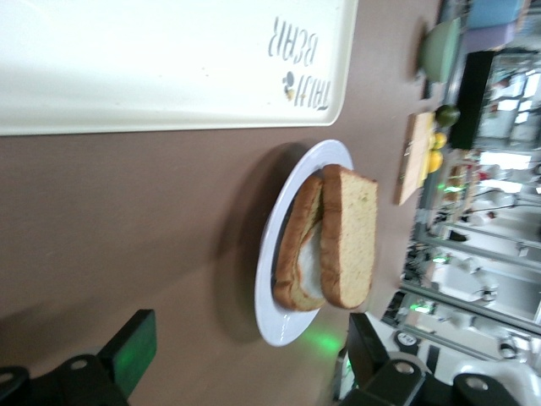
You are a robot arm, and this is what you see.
Is the plate @ (282, 326) less than 10 cm from the gripper's fingertips?
no

